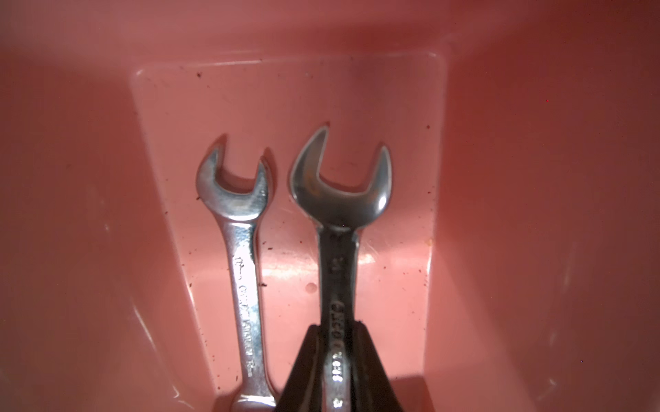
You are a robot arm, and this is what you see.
What's the z-distance of the spot at pixel (309, 100) from the camera?
102 millimetres

Looking at this photo, what's the depth of the spot at pixel (274, 150)?
108 millimetres

So how far away from us is the spot at pixel (253, 325) in this picture?
134 millimetres

Check if the spot at pixel (306, 257) is closer to camera than the spot at pixel (311, 106). (Y/N)
N

How much distance lies between the spot at pixel (274, 150) and the spot at pixel (311, 106), point to point?
25 millimetres

Find the distance between the spot at pixel (253, 325) and the spot at pixel (233, 161).
88 millimetres

